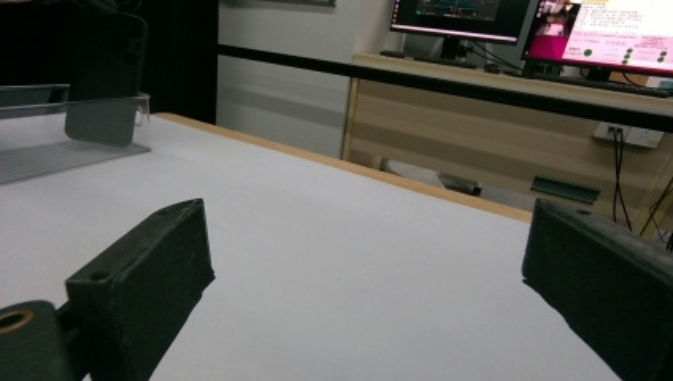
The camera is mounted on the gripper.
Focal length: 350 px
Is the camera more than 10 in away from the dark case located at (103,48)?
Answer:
yep
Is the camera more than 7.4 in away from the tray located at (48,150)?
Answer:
yep
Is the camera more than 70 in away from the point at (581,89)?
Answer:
nope
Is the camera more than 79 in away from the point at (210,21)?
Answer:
nope
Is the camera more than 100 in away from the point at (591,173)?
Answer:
nope
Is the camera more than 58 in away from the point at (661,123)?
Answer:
nope
